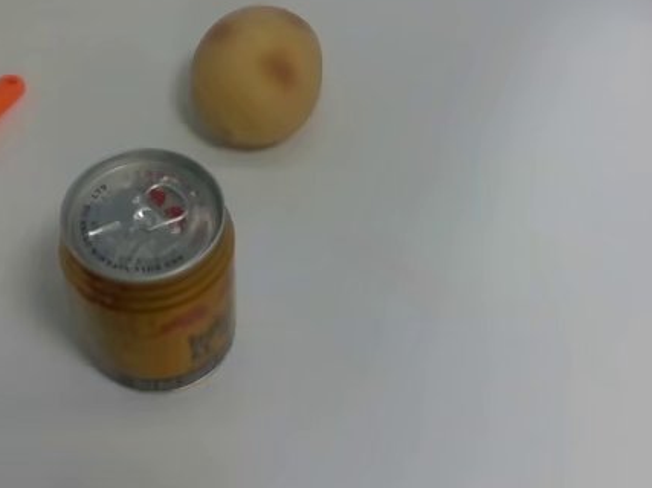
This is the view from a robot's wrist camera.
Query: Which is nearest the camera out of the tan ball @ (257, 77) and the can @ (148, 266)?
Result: The can
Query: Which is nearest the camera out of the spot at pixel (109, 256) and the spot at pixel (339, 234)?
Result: The spot at pixel (109, 256)
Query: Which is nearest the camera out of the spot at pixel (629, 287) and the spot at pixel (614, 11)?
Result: The spot at pixel (629, 287)
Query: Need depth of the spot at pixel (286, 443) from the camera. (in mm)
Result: 390 millimetres
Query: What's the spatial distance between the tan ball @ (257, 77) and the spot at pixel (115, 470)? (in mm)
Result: 189 millimetres
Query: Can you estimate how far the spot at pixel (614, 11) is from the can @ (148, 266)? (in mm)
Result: 366 millimetres
